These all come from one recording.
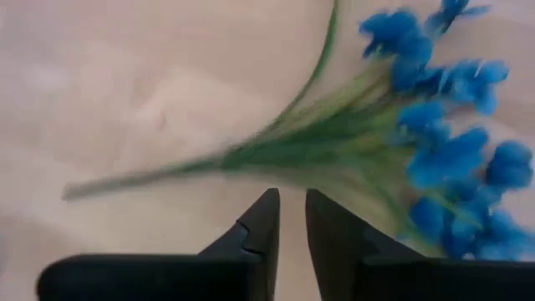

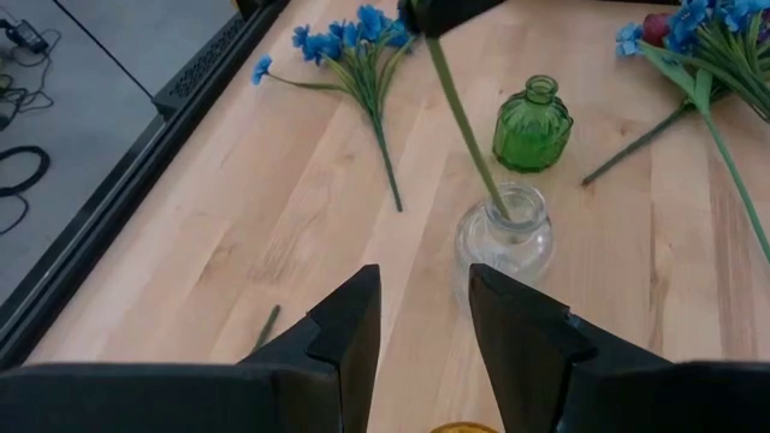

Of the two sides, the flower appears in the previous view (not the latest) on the right.
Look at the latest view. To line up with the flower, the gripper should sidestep right.
